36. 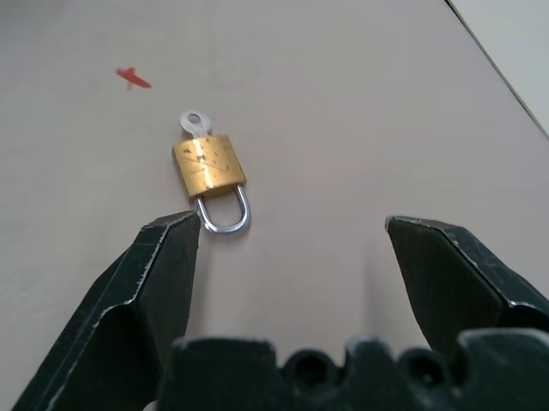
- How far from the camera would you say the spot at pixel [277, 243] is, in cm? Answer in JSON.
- {"answer_cm": 13.5}
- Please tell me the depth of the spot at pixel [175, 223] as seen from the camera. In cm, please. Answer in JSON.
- {"answer_cm": 8.1}
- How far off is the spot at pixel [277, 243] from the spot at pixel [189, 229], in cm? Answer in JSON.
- {"answer_cm": 4.9}
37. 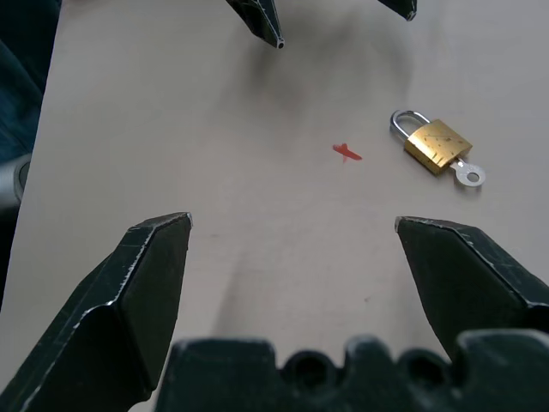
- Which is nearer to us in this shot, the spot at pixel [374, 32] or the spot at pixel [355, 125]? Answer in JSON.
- {"answer": "spot at pixel [355, 125]"}
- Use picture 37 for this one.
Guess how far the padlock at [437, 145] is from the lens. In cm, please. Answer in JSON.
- {"answer_cm": 16.8}
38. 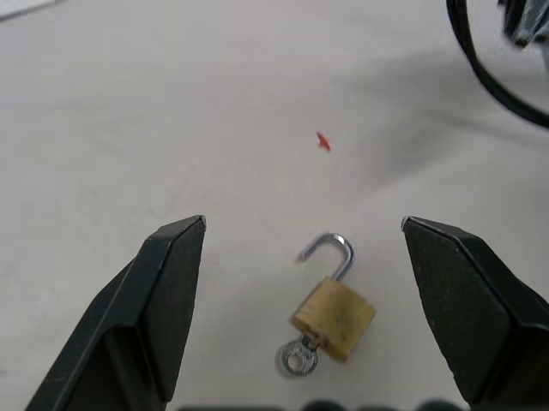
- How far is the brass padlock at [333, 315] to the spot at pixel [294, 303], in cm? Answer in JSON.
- {"answer_cm": 1.5}
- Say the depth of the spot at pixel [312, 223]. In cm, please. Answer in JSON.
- {"answer_cm": 14.9}
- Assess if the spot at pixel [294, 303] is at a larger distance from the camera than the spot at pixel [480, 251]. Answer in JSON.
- {"answer": true}
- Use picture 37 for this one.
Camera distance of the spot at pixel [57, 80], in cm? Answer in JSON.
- {"answer_cm": 22.4}
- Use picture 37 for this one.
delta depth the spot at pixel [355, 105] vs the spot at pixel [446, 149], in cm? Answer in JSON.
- {"answer_cm": 2.6}
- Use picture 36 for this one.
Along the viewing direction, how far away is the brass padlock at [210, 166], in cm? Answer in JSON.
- {"answer_cm": 13.4}
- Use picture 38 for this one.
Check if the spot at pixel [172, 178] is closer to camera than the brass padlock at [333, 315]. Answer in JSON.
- {"answer": false}
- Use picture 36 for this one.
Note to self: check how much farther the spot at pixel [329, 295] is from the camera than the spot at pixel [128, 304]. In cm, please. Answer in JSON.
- {"answer_cm": 7.2}
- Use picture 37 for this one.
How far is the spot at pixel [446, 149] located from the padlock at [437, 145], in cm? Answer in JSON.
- {"answer_cm": 0.5}
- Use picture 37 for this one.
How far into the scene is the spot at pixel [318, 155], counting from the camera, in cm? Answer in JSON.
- {"answer_cm": 17.8}
